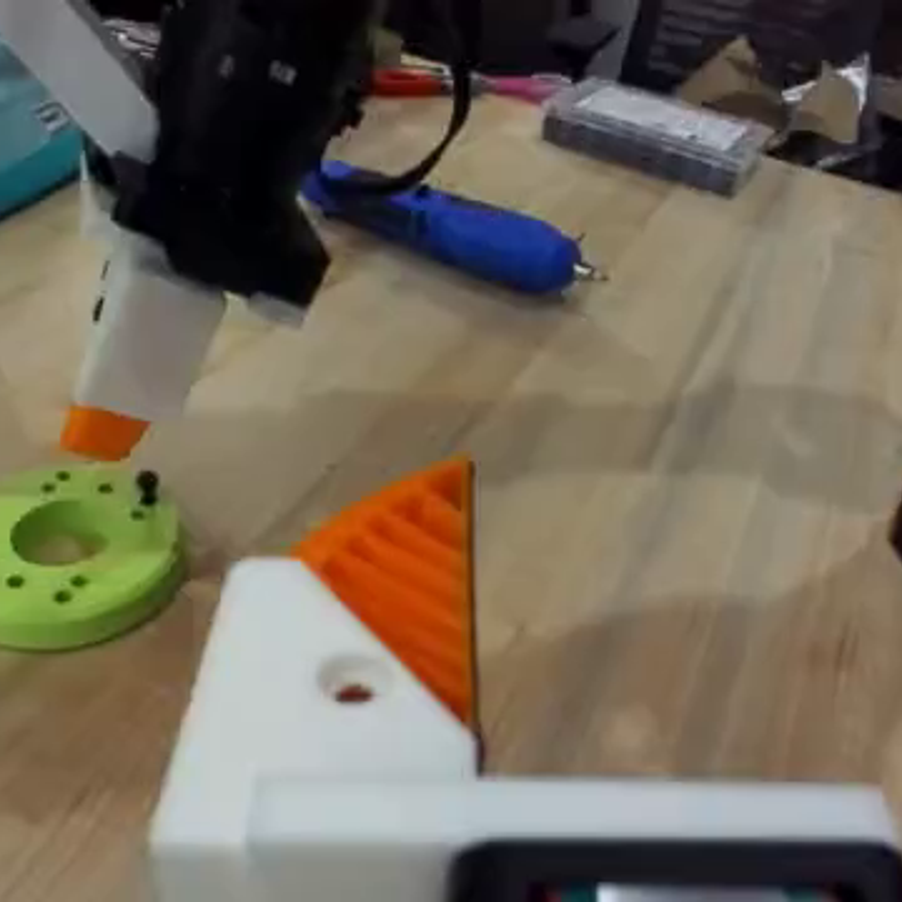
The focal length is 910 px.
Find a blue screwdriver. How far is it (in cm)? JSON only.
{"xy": [477, 236], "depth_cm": 59.0}
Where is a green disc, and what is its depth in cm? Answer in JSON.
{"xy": [56, 549], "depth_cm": 36.7}
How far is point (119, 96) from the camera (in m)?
0.275
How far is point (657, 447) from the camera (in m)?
0.492
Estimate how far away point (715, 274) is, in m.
0.680
